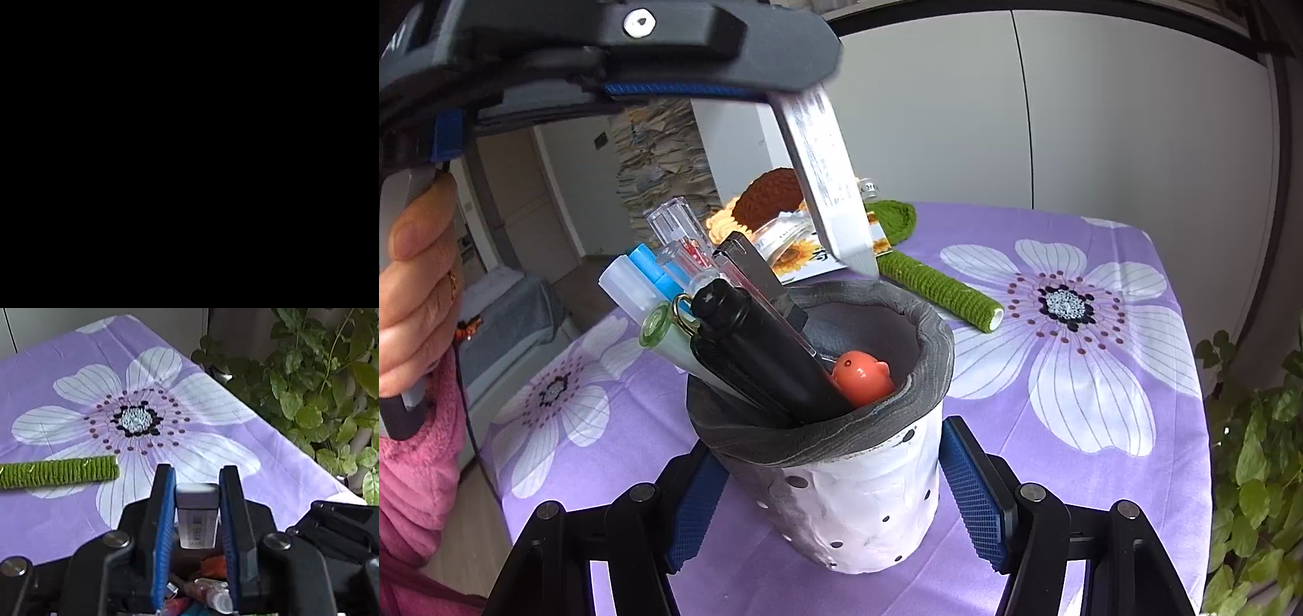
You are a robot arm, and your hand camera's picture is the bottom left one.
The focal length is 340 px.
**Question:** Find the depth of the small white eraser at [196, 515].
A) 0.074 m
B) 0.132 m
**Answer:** B)

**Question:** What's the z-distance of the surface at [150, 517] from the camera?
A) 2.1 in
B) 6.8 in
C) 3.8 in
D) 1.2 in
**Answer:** C)

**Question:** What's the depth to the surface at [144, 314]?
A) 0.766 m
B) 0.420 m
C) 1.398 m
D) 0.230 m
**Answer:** A)

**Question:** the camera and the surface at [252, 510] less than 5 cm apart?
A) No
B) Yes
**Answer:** A)

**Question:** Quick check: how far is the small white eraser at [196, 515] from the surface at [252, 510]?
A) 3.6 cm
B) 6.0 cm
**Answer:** A)

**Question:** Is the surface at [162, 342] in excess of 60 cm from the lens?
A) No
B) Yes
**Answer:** A)

